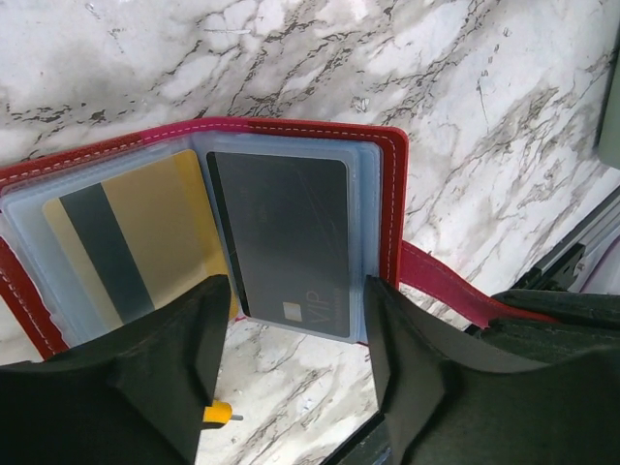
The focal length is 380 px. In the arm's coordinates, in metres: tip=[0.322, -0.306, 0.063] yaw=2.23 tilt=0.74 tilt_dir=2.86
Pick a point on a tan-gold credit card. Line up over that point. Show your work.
Tan-gold credit card: pixel (137, 232)
Where the gripper would land: (278, 271)
Gap right in the image ≈ -0.047 m
Gap up in the image ≈ 0.024 m
Image right, in the arm's axes = (cos(yaw), sin(yaw)) = (cos(2.23), sin(2.23)) = (-0.612, 0.790)
Image up, in the arm's axes = (-sin(yaw), cos(yaw)) = (-0.790, -0.612)
Move = gap right · image right + gap up · image up = -0.047 · (-0.612, 0.790) + 0.024 · (-0.790, -0.612) = (0.010, -0.052) m
Target = tip + move = (0.322, -0.306) + (0.010, -0.052) = (0.332, -0.358) m
Length of the move = √(0.010² + (-0.052)²) = 0.053 m
Lined up already (within 0.02 m)? 0.053 ≥ 0.02, so no
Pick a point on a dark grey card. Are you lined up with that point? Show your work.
Dark grey card: pixel (283, 205)
Where the gripper would land: (278, 271)
Gap right in the image ≈ 0.000 m
Gap up in the image ≈ 0.030 m
Image right, in the arm's axes = (cos(yaw), sin(yaw)) = (cos(2.23), sin(2.23)) = (-0.612, 0.790)
Image up, in the arm's axes = (-sin(yaw), cos(yaw)) = (-0.790, -0.612)
Move = gap right · image right + gap up · image up = 0.000 · (-0.612, 0.790) + 0.030 · (-0.790, -0.612) = (-0.024, -0.018) m
Target = tip + move = (0.322, -0.306) + (-0.024, -0.018) = (0.298, -0.324) m
Length of the move = √((-0.024)² + (-0.018)²) = 0.030 m
Lined up (within 0.02 m)? 0.030 ≥ 0.02, so no
